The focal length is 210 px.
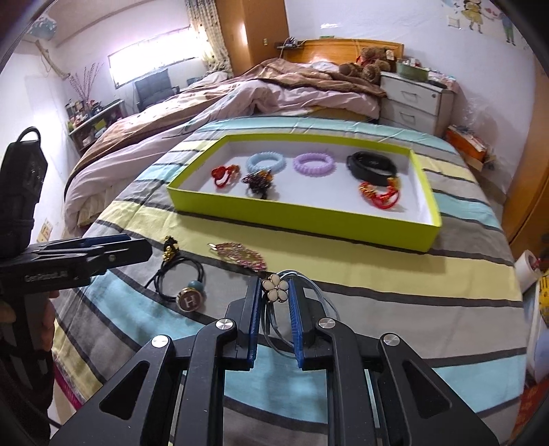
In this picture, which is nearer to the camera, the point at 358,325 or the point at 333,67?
the point at 358,325

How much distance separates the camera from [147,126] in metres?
0.683

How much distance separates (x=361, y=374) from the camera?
50 mm

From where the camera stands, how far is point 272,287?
11.6 cm

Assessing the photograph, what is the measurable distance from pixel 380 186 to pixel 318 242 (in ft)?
0.370

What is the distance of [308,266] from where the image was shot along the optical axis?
167mm

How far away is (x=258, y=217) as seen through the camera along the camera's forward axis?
195 mm

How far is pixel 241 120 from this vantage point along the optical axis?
43.1 cm

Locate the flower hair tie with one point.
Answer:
(275, 289)

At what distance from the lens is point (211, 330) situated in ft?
0.239

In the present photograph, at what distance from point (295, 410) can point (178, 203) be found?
0.227 metres

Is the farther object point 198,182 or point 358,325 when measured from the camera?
point 198,182

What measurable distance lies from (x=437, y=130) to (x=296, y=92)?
833 mm

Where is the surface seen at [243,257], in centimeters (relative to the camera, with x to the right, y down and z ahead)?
(-2.5, 2.3, 17.7)

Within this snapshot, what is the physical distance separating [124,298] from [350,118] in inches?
47.92

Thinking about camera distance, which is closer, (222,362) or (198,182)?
(222,362)

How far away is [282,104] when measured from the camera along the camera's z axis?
32.73 inches

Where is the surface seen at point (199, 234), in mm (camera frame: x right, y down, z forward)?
(-74, 4, 206)
